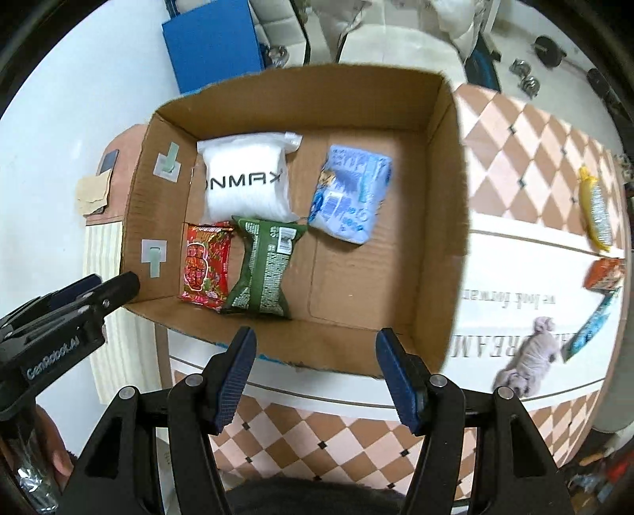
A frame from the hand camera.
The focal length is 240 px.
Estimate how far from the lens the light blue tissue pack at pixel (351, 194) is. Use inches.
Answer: 9.2 inches
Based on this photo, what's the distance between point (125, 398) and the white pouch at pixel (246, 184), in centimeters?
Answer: 22.6 centimeters
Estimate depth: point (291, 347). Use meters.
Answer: 0.195 meters
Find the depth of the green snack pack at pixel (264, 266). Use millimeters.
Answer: 238 millimeters
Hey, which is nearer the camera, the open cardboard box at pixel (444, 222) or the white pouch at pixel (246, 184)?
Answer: the open cardboard box
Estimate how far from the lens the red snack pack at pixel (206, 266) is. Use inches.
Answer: 10.2 inches
